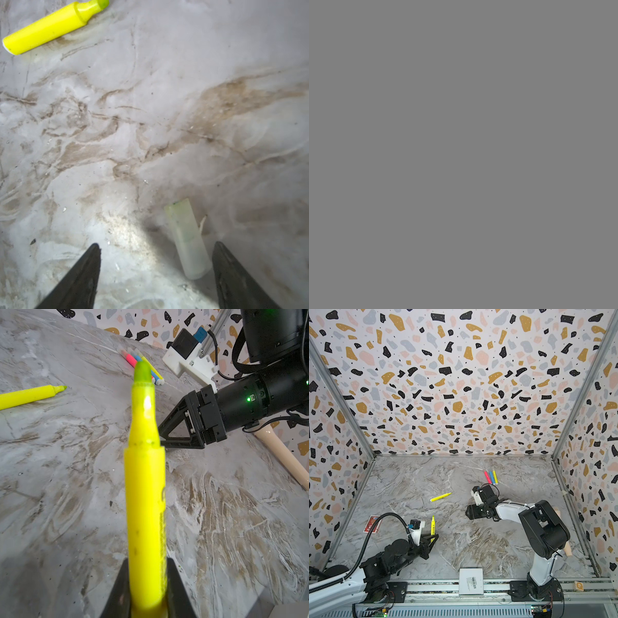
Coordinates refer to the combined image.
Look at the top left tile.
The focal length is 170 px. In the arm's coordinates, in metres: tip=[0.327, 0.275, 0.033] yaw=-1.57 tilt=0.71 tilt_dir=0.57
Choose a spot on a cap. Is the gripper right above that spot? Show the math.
Cap: pixel (186, 240)
Spot straight below the gripper: (165, 241)
Error right in the image ≈ 0.014 m
Error up in the image ≈ 0.003 m
Image right, in the arm's axes = (cos(yaw), sin(yaw)) = (cos(-1.57), sin(-1.57)) = (0.001, -1.000)
Image up, in the arm's axes = (-sin(yaw), cos(yaw)) = (1.000, 0.001)
Move = error right · image right + error up · image up = 0.014 · (0.001, -1.000) + 0.003 · (1.000, 0.001) = (0.003, -0.014) m
New position = tip + move = (0.327, 0.275) + (0.003, -0.014) = (0.330, 0.261) m
Distance to move = √(0.003² + (-0.014)²) = 0.014 m
Lined up (within 0.02 m)? 0.014 < 0.02, so yes
